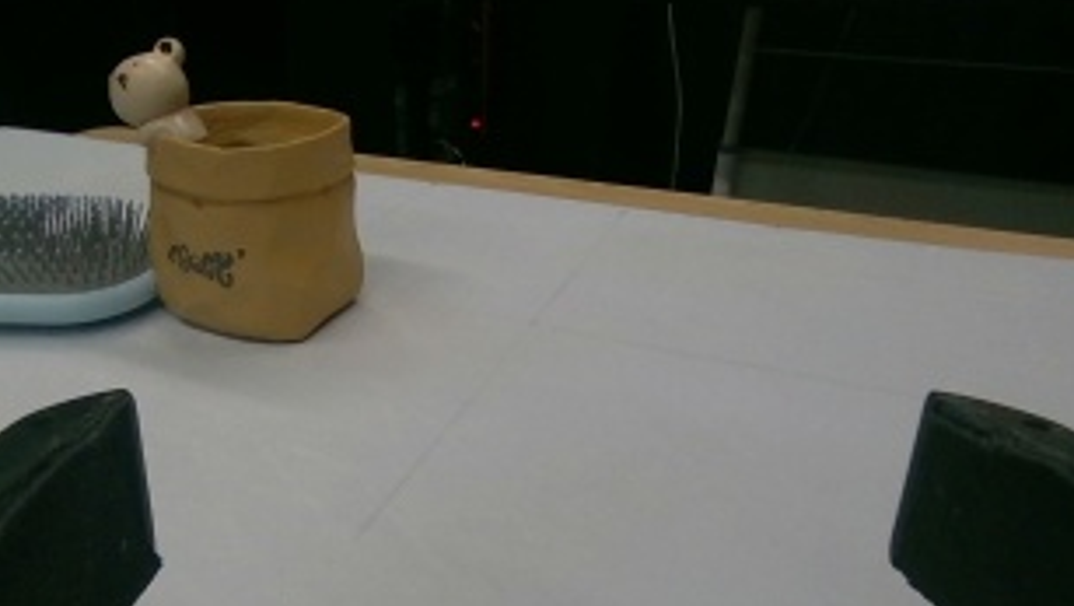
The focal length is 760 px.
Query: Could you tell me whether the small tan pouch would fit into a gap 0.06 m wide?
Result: no
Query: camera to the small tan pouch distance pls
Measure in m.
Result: I'd say 0.274 m.
